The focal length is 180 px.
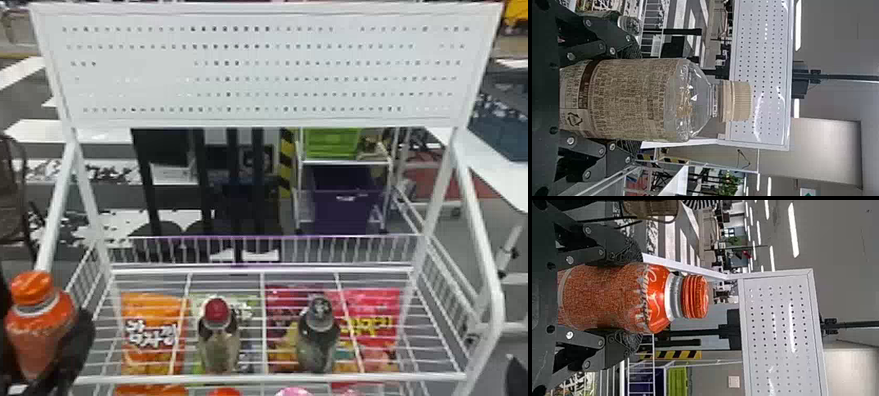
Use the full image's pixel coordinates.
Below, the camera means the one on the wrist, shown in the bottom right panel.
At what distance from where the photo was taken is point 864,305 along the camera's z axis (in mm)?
2003

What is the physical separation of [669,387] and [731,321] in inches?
39.57

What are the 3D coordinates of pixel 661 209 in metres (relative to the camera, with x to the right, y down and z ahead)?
(-0.473, -0.932, 1.864)

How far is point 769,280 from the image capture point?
462 mm

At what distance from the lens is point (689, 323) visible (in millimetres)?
2114

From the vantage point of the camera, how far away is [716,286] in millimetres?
8435

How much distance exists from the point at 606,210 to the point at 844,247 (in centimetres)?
294.4

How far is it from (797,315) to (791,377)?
0.153 meters

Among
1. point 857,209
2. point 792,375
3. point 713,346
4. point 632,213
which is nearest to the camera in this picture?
point 792,375

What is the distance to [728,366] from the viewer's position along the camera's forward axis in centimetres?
202.6

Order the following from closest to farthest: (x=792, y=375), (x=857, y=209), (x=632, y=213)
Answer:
(x=792, y=375)
(x=632, y=213)
(x=857, y=209)

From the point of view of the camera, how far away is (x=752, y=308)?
1.526 feet

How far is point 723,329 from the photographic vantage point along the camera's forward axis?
1360 millimetres

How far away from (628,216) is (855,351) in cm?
257.4

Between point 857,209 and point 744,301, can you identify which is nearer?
point 744,301

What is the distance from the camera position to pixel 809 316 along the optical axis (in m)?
0.439

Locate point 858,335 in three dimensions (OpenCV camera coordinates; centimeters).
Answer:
(177.1, 45.1, 203.7)

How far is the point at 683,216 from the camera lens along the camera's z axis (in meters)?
4.793

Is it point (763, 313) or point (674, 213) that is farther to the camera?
point (674, 213)

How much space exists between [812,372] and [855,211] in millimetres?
2696

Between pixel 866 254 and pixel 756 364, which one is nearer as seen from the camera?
pixel 756 364

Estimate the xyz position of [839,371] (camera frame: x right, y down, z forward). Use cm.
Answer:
(140.4, 78.6, 184.2)

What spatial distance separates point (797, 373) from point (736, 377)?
5.660 ft
